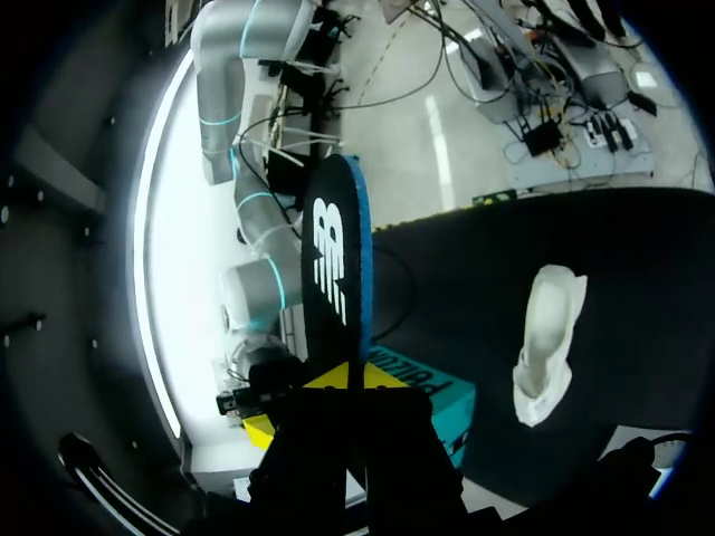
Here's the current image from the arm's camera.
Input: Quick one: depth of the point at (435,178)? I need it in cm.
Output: 142.7
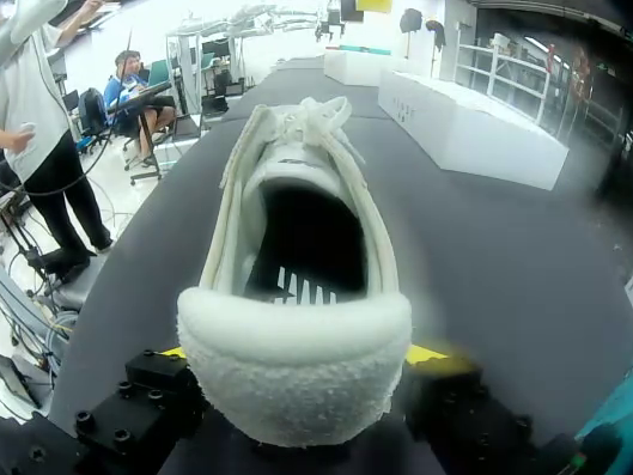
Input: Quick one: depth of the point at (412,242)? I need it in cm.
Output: 20.8
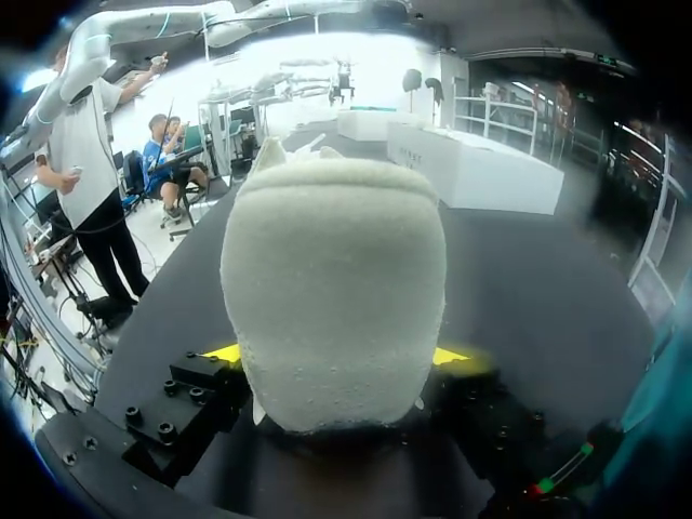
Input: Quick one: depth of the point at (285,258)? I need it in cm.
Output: 5.7
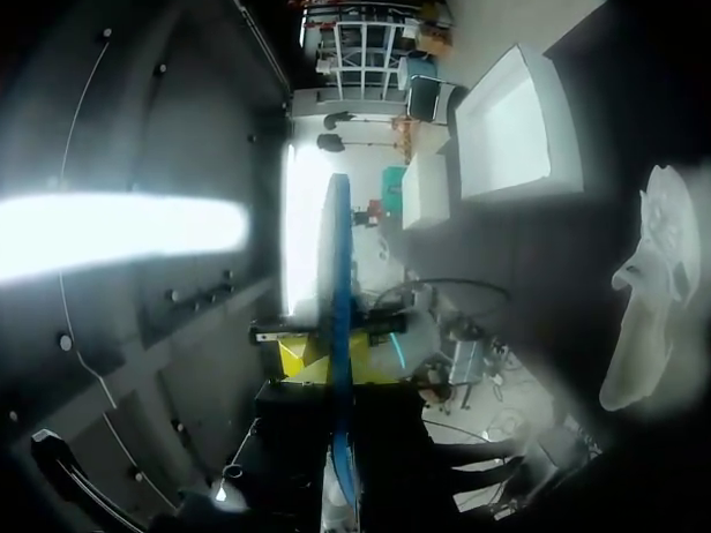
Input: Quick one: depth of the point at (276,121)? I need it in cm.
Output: 414.6
